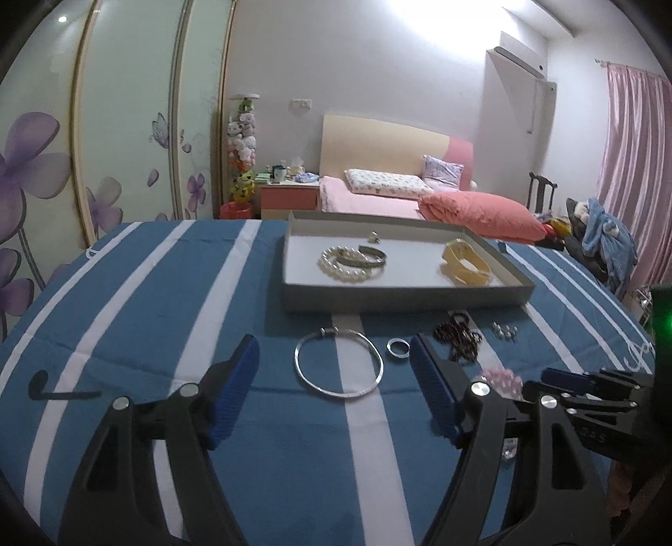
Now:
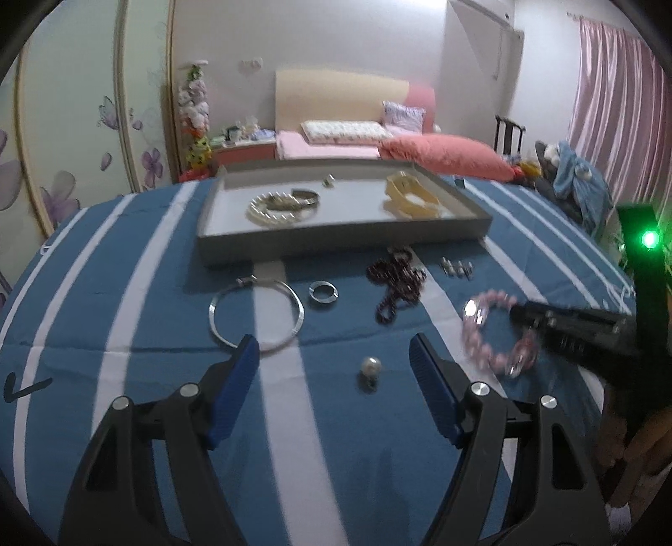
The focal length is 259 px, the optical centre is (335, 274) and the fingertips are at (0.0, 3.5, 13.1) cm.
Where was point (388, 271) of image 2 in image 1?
[451, 333]
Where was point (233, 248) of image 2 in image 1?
[315, 298]
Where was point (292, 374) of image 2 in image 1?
[376, 419]
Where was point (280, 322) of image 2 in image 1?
[362, 372]
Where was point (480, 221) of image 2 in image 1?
[524, 288]
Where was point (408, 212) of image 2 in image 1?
[462, 277]
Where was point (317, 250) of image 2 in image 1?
[390, 309]
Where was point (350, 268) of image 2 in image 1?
[417, 327]
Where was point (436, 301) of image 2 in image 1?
[489, 361]
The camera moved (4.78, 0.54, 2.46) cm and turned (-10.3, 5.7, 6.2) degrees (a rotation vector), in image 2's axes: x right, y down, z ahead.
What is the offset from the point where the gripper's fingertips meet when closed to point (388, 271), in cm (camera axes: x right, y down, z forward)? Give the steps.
Same point in image 1: (451, 333)
Lens distortion: too large to triangulate
Depth ≈ 22.6 cm
Right of the camera = (x - centre x) * depth / focal length = (388 - 335) * 22.6 / 259 = 4.6 cm
Down from the camera = (y - centre y) * depth / focal length = (271 - 274) * 22.6 / 259 = -0.3 cm
Offset = (right, down, depth) - fingertips = (4.6, -0.3, 22.6) - (0.0, 3.5, 13.1) = (4.6, -3.8, 9.5) cm
Is that point where the fingertips would close? no
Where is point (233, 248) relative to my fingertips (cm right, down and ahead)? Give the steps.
Same point in image 1: (315, 298)
Lens distortion: too large to triangulate
Depth ≈ 20.9 cm
Right of the camera ≈ -8.7 cm
Down from the camera ≈ -2.2 cm
Offset = (right, down, depth) - fingertips = (-8.7, -2.2, 20.9) - (0.0, 3.5, 13.1) = (-8.7, -5.7, 7.8) cm
Is that point where the fingertips would close? no
